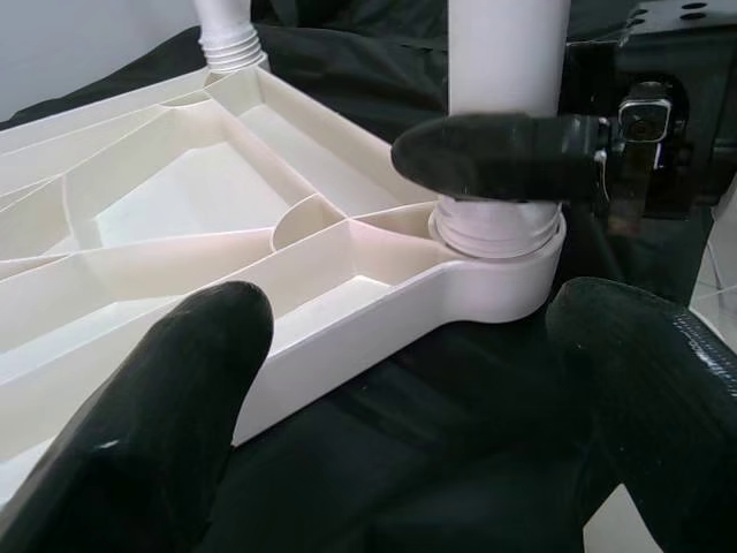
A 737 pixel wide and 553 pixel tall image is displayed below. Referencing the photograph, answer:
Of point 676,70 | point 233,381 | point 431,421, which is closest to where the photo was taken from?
point 233,381

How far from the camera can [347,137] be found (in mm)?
209

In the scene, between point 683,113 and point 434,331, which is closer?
point 683,113

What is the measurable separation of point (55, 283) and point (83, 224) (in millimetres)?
44

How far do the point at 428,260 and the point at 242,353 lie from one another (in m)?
0.073

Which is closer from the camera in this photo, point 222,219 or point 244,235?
point 244,235

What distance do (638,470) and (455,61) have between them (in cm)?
9.1

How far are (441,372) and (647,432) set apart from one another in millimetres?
74

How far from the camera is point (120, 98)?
25.1 cm

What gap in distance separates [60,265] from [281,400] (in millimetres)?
87

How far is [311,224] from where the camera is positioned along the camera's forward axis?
16.0cm

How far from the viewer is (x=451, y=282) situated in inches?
5.28

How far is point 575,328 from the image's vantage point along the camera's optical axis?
0.280 feet

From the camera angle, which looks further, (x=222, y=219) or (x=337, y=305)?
(x=222, y=219)

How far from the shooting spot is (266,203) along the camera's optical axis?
207 mm

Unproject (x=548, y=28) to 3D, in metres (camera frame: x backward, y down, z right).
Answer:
(-0.098, -0.053, 0.037)

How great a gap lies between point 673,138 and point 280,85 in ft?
0.654

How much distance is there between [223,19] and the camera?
0.258 metres

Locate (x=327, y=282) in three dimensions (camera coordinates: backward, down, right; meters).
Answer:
(-0.157, 0.001, -0.015)

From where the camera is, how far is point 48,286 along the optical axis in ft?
0.495

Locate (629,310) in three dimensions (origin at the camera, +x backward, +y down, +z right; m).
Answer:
(-0.076, 0.005, 0.041)

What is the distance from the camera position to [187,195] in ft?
0.720

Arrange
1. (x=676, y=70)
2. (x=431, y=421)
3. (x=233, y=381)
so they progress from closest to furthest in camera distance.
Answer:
(x=233, y=381)
(x=676, y=70)
(x=431, y=421)
